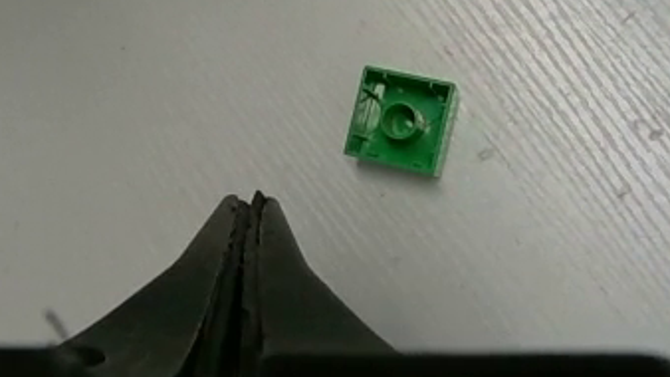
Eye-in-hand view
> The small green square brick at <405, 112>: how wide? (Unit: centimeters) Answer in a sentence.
For the small green square brick at <405, 112>, the width is 3.5cm.
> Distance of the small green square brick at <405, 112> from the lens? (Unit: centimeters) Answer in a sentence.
Relative to the camera, the small green square brick at <405, 112> sits at a depth of 27.1cm.
